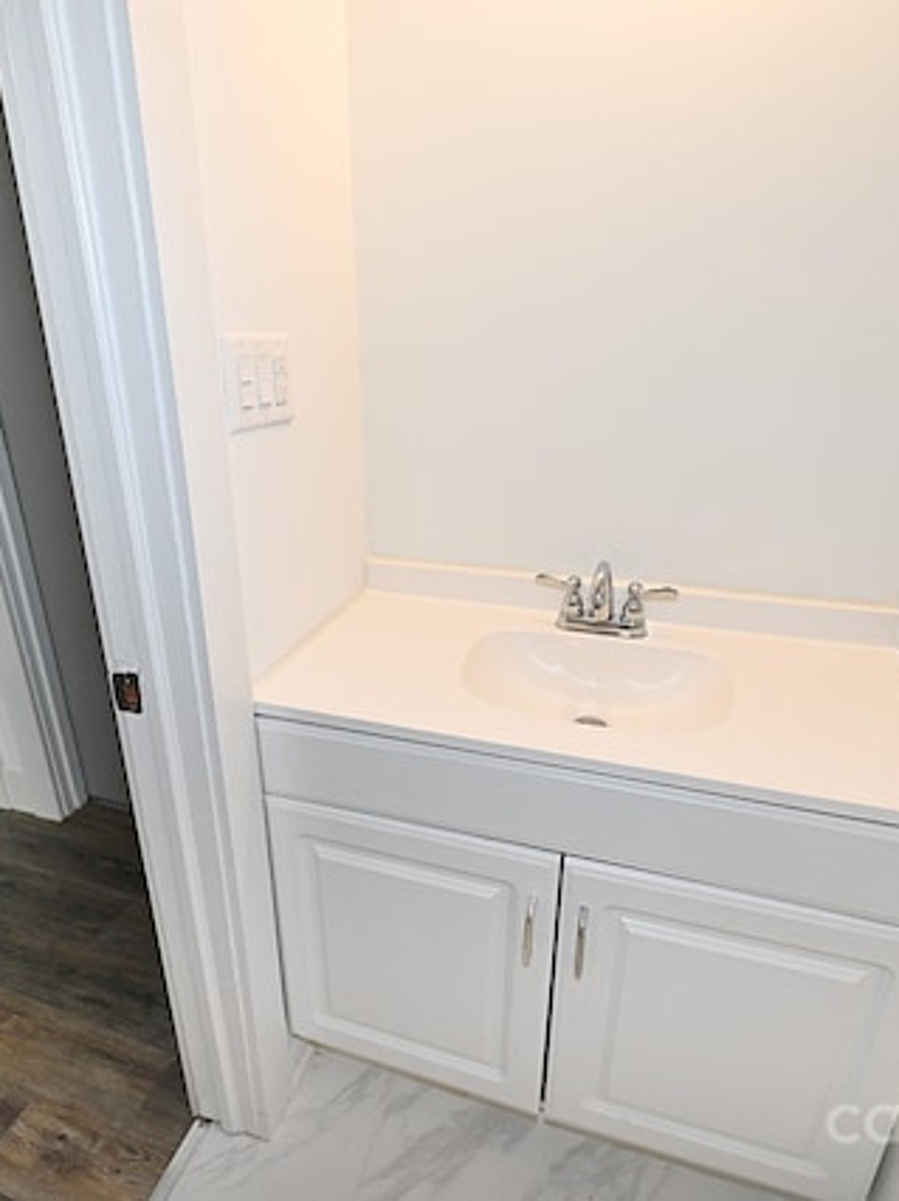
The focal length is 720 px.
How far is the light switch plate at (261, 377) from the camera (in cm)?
101.7
